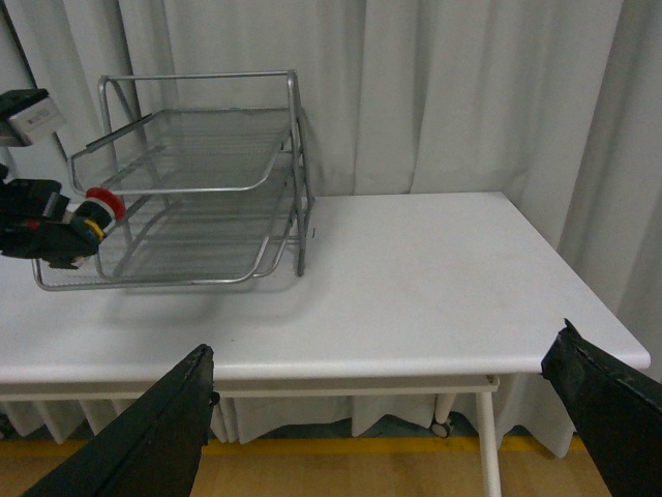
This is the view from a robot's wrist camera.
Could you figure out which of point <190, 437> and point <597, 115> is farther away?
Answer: point <597, 115>
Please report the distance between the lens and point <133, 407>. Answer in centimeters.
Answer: 7.7 centimetres
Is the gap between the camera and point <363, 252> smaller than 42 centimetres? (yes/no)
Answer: no
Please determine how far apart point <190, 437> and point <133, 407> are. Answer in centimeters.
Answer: 1.5 centimetres
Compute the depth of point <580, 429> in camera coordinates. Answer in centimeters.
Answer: 8.9 centimetres
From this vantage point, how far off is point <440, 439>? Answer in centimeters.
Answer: 107.9 centimetres
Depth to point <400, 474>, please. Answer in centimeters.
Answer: 100.8 centimetres
